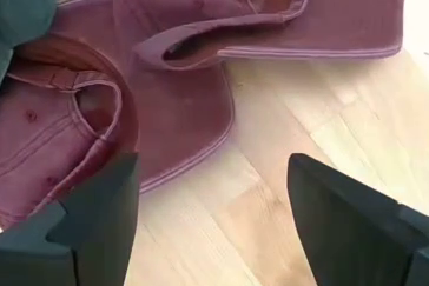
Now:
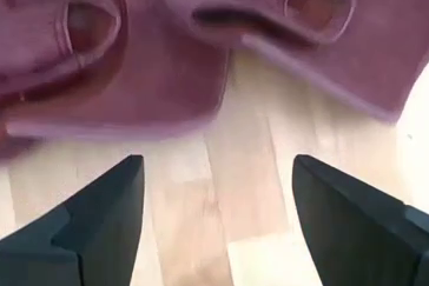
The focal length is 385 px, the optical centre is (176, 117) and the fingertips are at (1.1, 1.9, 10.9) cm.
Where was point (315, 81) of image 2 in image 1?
[302, 56]
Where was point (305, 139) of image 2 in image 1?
[329, 105]
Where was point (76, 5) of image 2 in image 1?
[80, 92]
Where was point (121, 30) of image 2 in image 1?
[124, 94]
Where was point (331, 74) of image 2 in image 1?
[317, 40]
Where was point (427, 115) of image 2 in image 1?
out of view
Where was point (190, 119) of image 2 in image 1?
[214, 139]
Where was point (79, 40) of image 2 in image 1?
[96, 119]
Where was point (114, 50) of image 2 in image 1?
[126, 113]
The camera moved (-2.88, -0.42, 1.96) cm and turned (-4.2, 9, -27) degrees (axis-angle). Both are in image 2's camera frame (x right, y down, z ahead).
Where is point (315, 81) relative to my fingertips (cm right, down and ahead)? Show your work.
Same point in image 1: (302, 56)
Lens distortion: small
With the camera's turn undone = (302, 56) rotated by (4.2, -9, 27) degrees = (260, 79)
Disparity in x = 260 − 315 = -55 px
Pixels from centre = 260 − 176 = 84 px
Depth = (focal length × move right − pixels from centre × move ahead) ÷ disparity = (385 × (-2.88) − 84 × 1.96) ÷ (-55) = (-1108.8 − 164.64) ÷ (-55) = -1273.44 ÷ (-55) = 23.2 cm
Right of the camera = (x − centre x) × depth ÷ focal length = (315 − 176) × 23.2 ÷ 385 = 8.4 cm
Down from the camera = (y − centre y) × depth ÷ focal length = (81 − 117) × 23.2 ÷ 385 = -2.2 cm
From the fingertips = (right, down, depth) − fingertips = (8.4, -2.2, 23.2) − (1.1, 1.9, 10.9) = (7.3, -4.1, 12.3) cm
Would the fingertips close on that exact spot? no
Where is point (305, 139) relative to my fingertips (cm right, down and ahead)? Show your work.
Same point in image 1: (329, 105)
Lens distortion: small
With the camera's turn undone = (329, 105) rotated by (4.2, -9, 27) degrees = (260, 133)
Disparity in x = 260 − 305 = -45 px
Pixels from centre = 260 − 176 = 84 px
Depth = (focal length × move right − pixels from centre × move ahead) ÷ disparity = (385 × (-2.88) − 84 × 1.96) ÷ (-45) = (-1108.8 − 164.64) ÷ (-45) = -1273.44 ÷ (-45) = 28.3 cm
Right of the camera = (x − centre x) × depth ÷ focal length = (305 − 176) × 28.3 ÷ 385 = 9.5 cm
Down from the camera = (y − centre y) × depth ÷ focal length = (139 − 117) × 28.3 ÷ 385 = 1.6 cm
From the fingertips = (right, down, depth) − fingertips = (9.5, 1.6, 28.3) − (1.1, 1.9, 10.9) = (8.4, -0.3, 17.4) cm
Would the fingertips close on that exact spot? no
